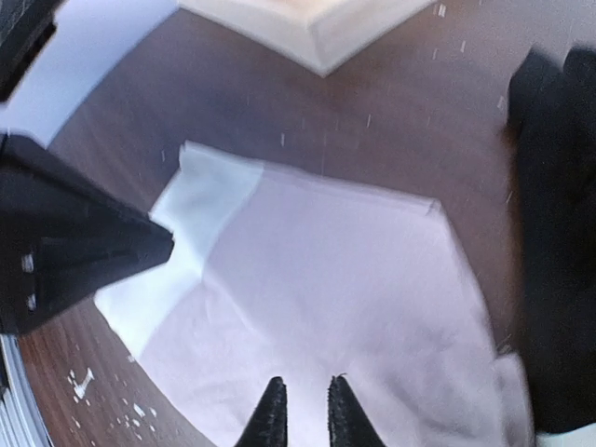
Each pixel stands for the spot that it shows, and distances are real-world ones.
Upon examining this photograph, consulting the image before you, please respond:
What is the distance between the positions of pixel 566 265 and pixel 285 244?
0.494ft

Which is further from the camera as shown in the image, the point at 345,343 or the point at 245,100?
the point at 245,100

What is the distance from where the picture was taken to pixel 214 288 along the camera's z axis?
0.586ft

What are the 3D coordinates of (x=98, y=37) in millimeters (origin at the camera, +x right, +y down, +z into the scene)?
(-297, -266, 338)

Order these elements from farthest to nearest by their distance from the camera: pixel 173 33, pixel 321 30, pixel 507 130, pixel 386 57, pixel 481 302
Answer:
1. pixel 173 33
2. pixel 386 57
3. pixel 321 30
4. pixel 507 130
5. pixel 481 302

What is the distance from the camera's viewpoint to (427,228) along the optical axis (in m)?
0.157

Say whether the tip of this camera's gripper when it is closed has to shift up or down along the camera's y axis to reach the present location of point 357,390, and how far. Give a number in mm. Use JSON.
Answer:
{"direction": "down", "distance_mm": 28}

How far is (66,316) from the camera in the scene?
21.6 centimetres

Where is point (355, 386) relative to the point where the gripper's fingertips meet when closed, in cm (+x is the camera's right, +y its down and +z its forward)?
(2.4, 2.6, 4.8)

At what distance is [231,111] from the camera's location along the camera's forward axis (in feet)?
0.775

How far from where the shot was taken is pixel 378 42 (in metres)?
0.221

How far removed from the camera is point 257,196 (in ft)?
0.625

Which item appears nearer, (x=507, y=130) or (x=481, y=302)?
(x=481, y=302)

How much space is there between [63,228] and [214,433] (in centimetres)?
13.8

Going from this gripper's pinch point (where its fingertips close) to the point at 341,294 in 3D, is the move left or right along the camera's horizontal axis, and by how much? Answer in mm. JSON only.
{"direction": "right", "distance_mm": 18}

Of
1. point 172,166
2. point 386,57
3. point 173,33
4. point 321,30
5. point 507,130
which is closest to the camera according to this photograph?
point 507,130

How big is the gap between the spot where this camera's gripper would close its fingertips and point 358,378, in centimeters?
5.9

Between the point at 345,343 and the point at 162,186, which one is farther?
the point at 162,186

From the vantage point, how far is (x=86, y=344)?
0.199 m

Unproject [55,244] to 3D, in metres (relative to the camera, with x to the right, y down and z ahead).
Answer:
(-0.101, 0.009, 0.101)

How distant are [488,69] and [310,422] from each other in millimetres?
252

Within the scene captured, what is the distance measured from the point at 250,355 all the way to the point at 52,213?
121 mm

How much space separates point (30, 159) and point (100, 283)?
57 mm

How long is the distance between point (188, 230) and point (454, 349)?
171mm

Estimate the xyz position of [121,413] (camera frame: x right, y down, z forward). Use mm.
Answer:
(-127, 135, 168)

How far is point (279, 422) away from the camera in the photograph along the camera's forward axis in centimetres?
7.2

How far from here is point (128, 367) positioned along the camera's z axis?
180 mm
